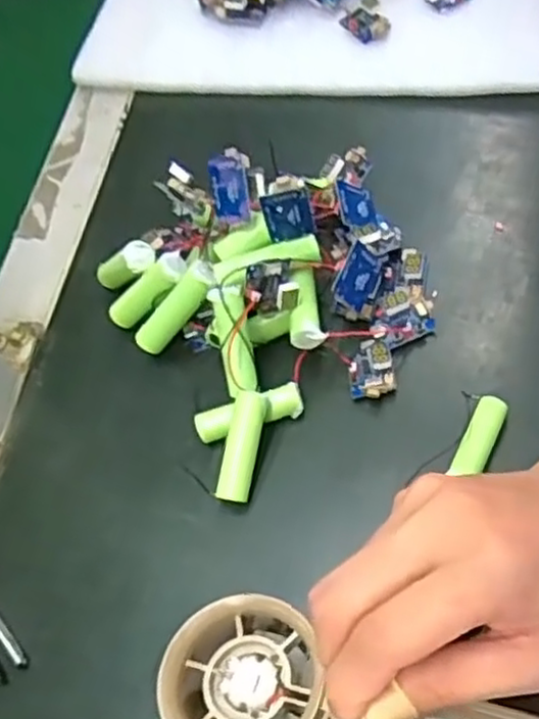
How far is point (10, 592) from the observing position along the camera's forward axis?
33.9 centimetres

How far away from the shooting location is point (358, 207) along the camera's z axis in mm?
370

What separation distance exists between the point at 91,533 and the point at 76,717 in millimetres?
79

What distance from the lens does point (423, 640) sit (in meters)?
0.190

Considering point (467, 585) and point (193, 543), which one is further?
point (193, 543)

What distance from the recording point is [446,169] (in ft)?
1.334

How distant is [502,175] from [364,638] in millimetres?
289

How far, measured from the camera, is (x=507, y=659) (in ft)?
0.664

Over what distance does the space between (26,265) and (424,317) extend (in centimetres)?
22.6

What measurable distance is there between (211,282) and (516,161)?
184 millimetres

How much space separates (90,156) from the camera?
1.597ft

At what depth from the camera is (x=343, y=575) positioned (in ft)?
0.681

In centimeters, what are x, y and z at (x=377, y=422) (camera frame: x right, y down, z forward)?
(5.5, 3.2, 34.8)

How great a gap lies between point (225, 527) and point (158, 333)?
0.102 metres

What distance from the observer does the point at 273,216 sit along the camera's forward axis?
34.2 cm

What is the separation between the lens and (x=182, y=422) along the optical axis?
1.176ft

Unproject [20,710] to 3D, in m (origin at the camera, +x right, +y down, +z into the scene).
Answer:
(-0.100, 0.147, 0.308)

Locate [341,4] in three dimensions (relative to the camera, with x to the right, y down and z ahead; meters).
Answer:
(0.052, -0.217, 0.483)

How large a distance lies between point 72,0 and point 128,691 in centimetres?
55.7
